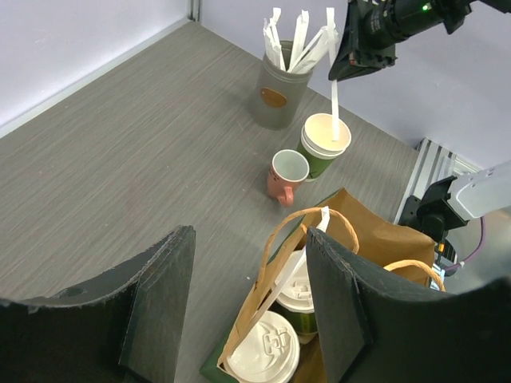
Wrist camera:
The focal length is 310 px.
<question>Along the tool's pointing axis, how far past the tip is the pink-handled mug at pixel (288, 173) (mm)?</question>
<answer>309 mm</answer>
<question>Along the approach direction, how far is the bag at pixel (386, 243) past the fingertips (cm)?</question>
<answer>8.9 cm</answer>
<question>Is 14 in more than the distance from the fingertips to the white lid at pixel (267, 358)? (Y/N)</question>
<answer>Y</answer>
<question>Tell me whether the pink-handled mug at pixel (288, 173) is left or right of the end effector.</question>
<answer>right</answer>
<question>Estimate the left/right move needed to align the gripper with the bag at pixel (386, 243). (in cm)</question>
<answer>right 14.3 cm</answer>
